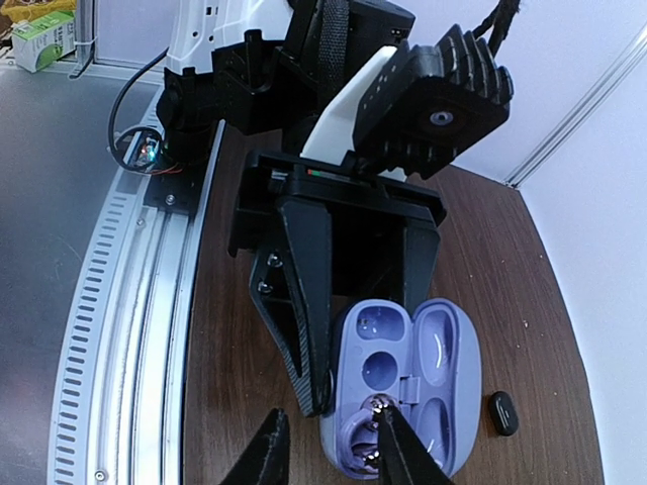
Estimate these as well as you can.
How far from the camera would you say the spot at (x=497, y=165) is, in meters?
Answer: ~0.783 m
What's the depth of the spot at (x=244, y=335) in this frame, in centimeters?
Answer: ~34.2 cm
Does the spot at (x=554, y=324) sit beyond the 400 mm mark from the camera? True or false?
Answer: true
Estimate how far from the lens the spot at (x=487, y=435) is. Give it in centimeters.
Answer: ~37.4 cm
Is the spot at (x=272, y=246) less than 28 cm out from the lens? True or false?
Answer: true
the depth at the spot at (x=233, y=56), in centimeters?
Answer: ~21.9 cm
